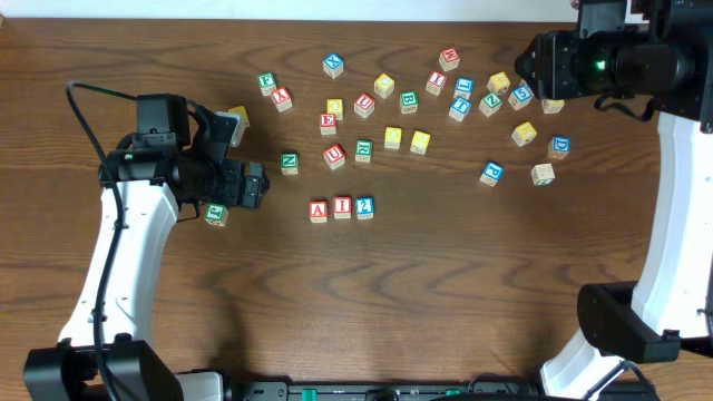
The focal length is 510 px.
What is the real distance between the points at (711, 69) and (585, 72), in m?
0.154
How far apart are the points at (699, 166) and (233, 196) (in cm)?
53.9
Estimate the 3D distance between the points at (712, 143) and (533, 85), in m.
0.215
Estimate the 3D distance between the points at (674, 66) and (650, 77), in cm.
2.6
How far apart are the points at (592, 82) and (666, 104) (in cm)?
11.4
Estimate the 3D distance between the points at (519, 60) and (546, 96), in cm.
9.1
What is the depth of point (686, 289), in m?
0.399
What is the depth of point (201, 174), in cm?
65.6
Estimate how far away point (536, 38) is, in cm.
52.1
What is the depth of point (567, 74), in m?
0.508
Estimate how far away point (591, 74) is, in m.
0.481
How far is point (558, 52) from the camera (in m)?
0.499
